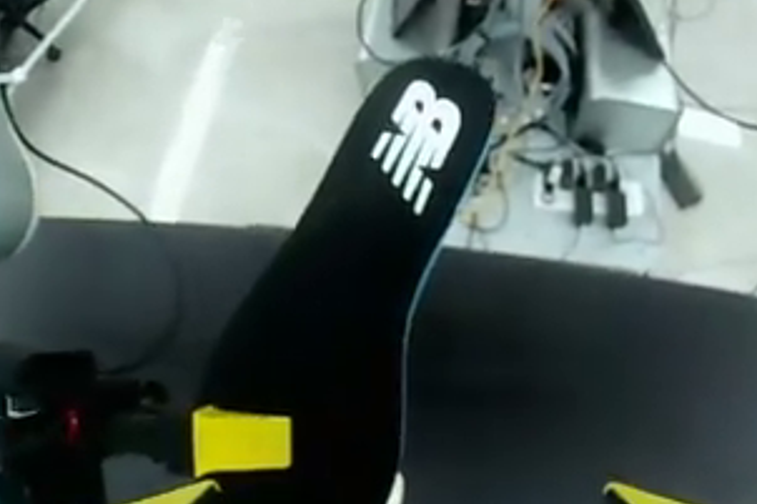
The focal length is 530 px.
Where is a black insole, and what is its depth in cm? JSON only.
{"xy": [312, 342], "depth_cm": 21.1}
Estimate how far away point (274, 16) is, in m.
1.622
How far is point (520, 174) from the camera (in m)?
1.256
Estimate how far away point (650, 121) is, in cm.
110.5
